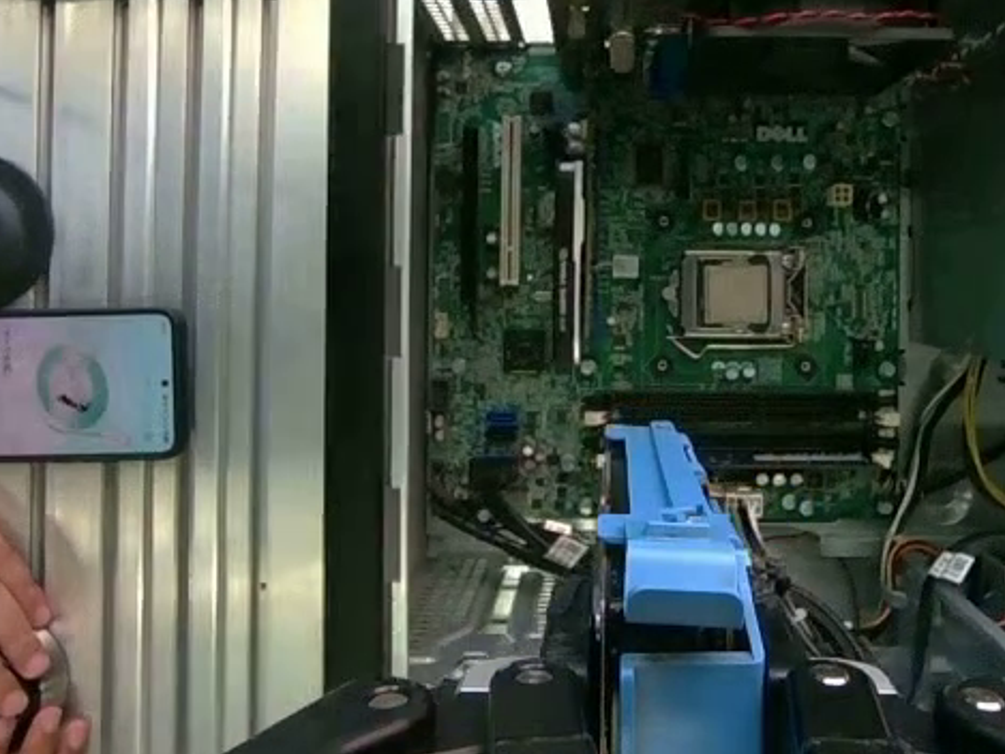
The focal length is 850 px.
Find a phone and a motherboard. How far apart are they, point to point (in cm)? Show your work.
Phone: pixel (26, 382), depth ≈ 43.9 cm
Motherboard: pixel (654, 258), depth ≈ 44.2 cm
Gap in the image plane ≈ 33.5 cm
Depth gap = 44.2 − 43.9 = 0.3 cm
Distance = √(gap in the image plane² + depth gap²) = √(33.5² + 0.3²) = 33.5 cm
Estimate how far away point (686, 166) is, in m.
0.442
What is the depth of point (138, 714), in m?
0.452
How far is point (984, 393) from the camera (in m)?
0.456
